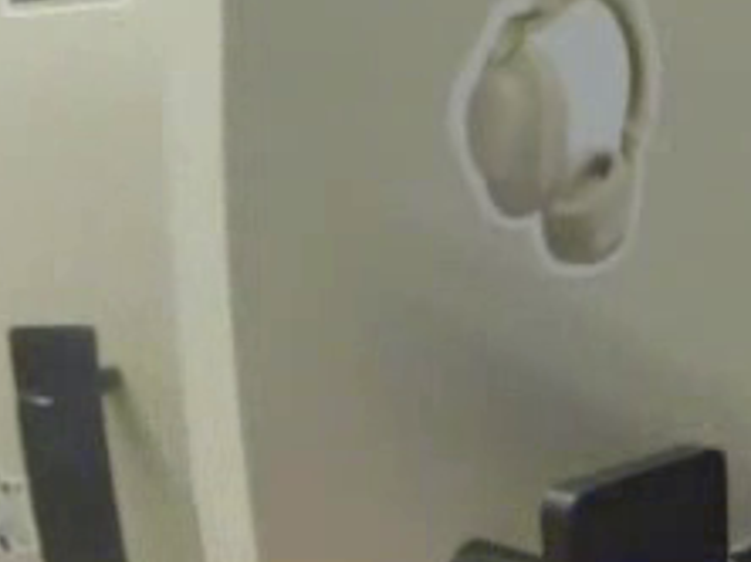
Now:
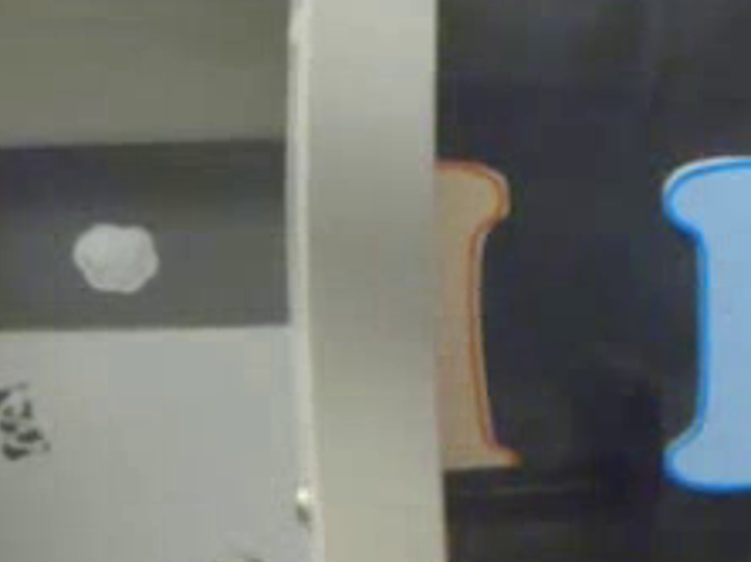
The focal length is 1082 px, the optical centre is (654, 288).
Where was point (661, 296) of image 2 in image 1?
out of view
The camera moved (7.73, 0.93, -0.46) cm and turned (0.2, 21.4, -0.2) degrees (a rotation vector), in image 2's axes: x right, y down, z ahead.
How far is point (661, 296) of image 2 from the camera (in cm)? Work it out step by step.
In image 1: out of view, so can't triangulate
Estimated depth ~ 99.4 cm
